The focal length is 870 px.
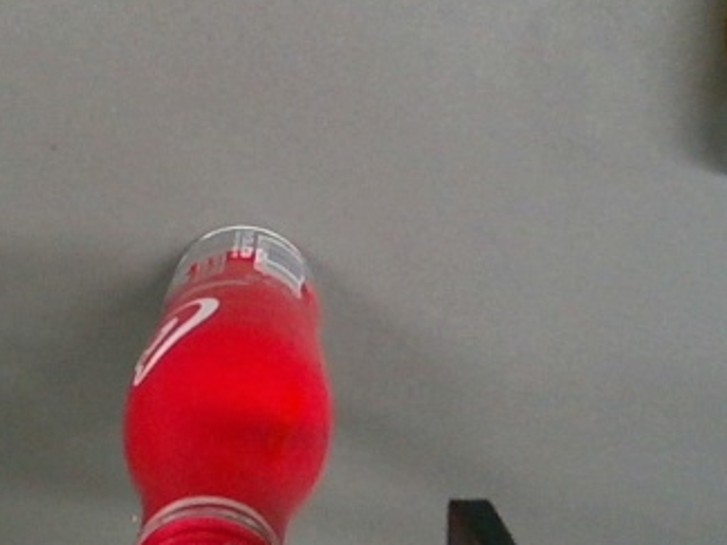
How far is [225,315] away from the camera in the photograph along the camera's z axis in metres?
0.210

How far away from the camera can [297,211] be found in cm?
31.1

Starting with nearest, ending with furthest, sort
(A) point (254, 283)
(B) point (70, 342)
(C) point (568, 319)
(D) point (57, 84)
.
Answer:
(A) point (254, 283), (D) point (57, 84), (B) point (70, 342), (C) point (568, 319)

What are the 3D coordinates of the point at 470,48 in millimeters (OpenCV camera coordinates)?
(36, -78, 303)

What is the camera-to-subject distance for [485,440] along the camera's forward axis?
343 millimetres

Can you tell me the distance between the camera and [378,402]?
1.096 feet

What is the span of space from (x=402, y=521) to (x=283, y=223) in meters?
0.128

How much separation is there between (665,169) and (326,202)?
12.1 cm

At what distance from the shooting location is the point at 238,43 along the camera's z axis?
29.2 centimetres

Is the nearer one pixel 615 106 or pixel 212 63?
pixel 212 63

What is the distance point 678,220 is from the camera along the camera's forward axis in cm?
32.9

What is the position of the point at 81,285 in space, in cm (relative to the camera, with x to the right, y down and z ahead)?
(-10.3, 0.5, 30.8)

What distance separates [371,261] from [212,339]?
0.420 feet

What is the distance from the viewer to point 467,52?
0.303 meters

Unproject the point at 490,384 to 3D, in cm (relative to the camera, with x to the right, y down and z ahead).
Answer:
(4.6, 4.2, 33.7)

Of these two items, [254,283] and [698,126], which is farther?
[698,126]

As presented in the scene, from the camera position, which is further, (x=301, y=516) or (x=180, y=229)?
(x=301, y=516)

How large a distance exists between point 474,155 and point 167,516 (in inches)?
7.70

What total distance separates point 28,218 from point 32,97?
0.144ft

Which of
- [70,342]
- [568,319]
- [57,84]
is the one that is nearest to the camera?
[57,84]

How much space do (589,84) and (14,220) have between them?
20.9 cm

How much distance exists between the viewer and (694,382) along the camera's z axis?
0.347 metres

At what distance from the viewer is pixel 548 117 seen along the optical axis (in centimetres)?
31.3
